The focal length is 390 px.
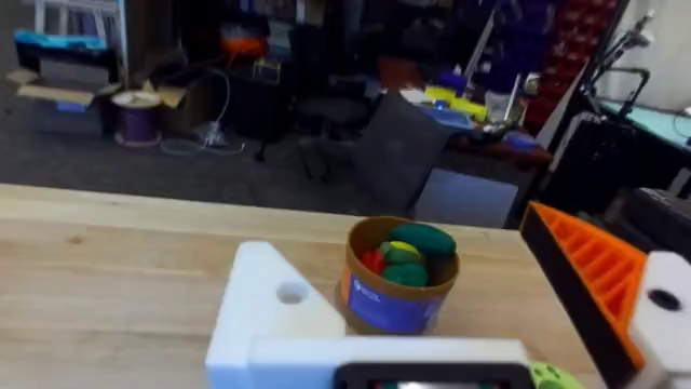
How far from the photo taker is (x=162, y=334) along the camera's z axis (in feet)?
1.383

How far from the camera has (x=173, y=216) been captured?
607 millimetres

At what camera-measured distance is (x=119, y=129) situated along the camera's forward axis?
273.9cm

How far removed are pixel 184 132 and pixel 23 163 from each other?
0.976m

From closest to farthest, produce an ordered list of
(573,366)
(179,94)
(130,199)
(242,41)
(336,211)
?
(573,366), (130,199), (336,211), (179,94), (242,41)

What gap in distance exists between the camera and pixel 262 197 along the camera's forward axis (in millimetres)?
2433

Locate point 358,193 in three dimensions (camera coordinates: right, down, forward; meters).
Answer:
(0.114, -0.031, 2.691)

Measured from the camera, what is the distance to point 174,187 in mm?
2337

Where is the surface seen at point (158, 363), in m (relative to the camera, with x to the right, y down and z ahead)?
(-0.184, 0.165, 0.392)

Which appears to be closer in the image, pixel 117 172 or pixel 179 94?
pixel 117 172

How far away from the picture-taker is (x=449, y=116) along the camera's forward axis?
5.392 ft

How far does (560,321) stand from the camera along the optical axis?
55.8cm

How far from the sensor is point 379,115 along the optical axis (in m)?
1.580

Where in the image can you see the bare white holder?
(270, 313)

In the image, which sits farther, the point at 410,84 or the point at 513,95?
the point at 410,84

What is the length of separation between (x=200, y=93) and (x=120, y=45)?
721 mm

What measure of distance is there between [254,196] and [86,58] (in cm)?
152.7

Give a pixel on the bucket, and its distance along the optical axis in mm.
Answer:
(400, 281), 444 mm

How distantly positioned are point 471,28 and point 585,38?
0.903 metres
